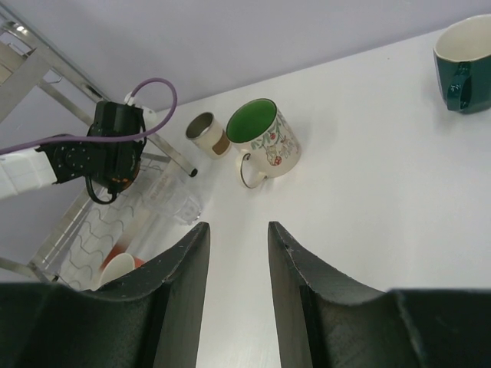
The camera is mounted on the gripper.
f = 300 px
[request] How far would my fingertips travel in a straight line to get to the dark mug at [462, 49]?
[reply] 17.0 inches.
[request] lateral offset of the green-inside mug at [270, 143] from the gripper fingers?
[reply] 1.8 inches to the right.
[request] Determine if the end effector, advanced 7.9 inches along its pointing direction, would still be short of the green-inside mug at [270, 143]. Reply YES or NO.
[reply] YES.
